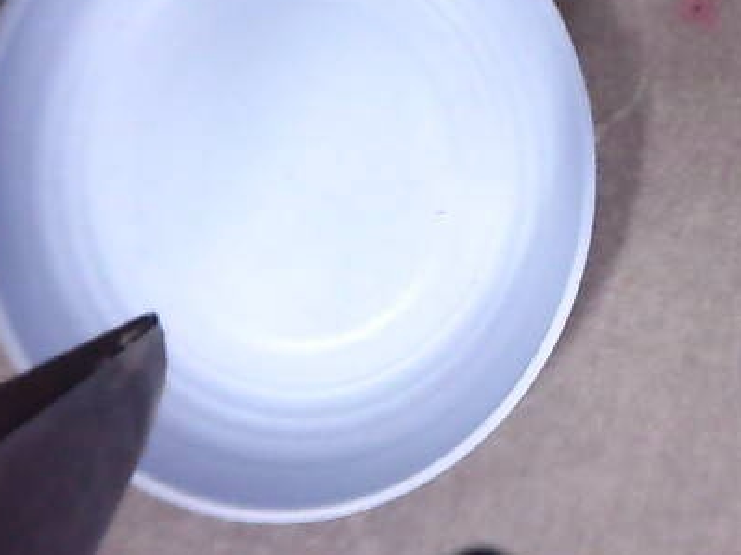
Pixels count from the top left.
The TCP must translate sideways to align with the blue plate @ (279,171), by 6cm left.
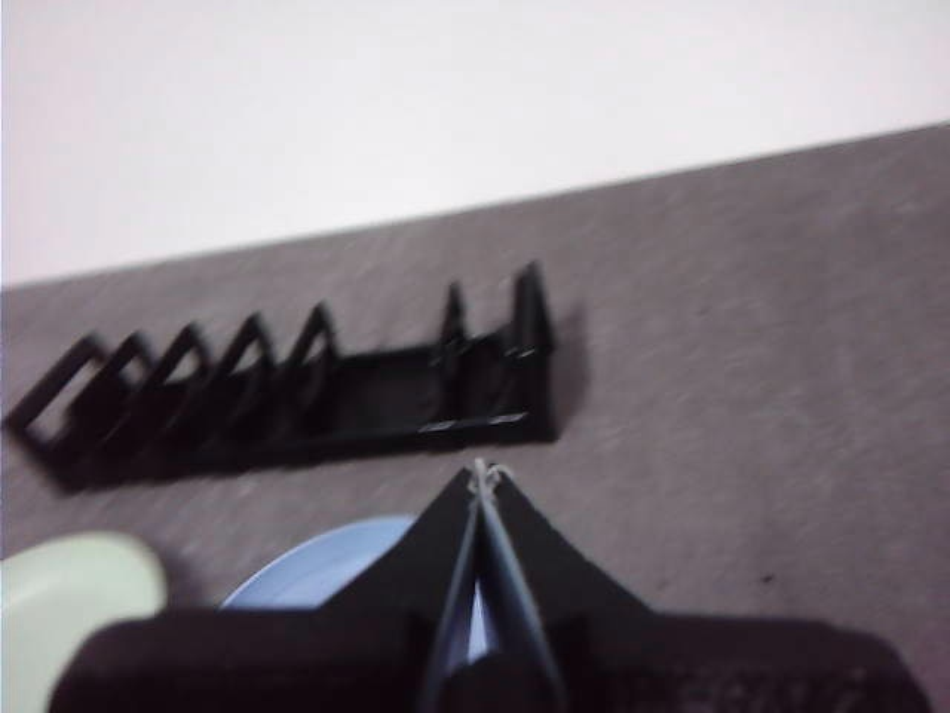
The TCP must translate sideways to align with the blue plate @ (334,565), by 9cm left.
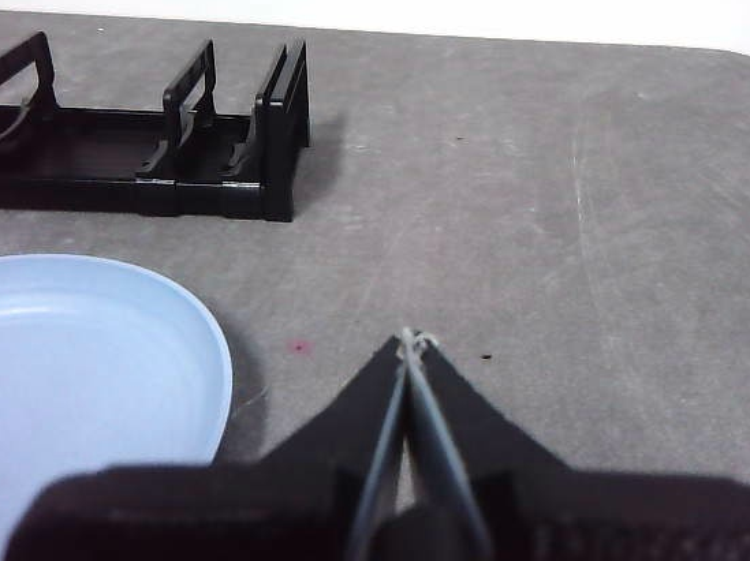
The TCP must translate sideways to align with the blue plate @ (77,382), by 14cm left.
